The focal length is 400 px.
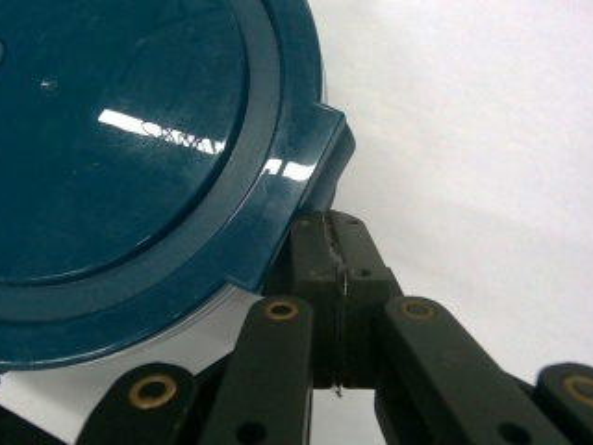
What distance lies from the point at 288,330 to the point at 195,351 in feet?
0.34

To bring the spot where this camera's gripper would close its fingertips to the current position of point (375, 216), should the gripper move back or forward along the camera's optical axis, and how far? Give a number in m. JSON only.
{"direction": "forward", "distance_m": 0.053}

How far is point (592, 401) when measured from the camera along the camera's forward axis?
0.173 feet

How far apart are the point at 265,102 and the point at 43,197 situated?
0.06 m

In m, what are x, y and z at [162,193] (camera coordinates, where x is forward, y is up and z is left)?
(0.093, 0.007, 0.031)

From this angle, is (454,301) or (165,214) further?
(454,301)

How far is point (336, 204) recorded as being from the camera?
0.17 m

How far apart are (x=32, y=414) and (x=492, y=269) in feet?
0.62

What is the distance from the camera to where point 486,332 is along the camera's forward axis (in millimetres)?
152

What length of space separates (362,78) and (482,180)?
68mm

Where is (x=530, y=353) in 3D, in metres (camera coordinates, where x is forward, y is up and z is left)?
(0.149, -0.048, -0.086)

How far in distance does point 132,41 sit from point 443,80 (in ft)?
0.43

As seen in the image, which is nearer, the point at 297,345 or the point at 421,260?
the point at 297,345

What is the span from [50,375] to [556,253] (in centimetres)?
20.5

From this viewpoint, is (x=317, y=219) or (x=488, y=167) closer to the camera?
(x=317, y=219)

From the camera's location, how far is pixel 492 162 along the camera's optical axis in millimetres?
167

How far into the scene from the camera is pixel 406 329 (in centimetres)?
6.4

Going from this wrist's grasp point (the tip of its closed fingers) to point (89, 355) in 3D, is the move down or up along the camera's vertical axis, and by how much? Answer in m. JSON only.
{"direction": "down", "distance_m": 0.022}

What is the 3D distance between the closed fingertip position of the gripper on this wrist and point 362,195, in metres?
0.06

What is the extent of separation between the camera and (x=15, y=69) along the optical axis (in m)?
0.10

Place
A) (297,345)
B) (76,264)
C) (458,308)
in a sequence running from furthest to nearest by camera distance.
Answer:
(458,308) > (76,264) > (297,345)

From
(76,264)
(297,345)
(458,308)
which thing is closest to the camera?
(297,345)

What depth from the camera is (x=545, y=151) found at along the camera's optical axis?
166 mm

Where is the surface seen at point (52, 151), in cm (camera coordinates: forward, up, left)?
(9.5, 1.7, 5.8)

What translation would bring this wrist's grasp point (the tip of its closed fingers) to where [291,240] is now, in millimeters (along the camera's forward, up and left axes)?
(-23, 3, 8)

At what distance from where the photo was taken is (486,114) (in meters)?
0.17

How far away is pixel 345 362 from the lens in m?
0.07
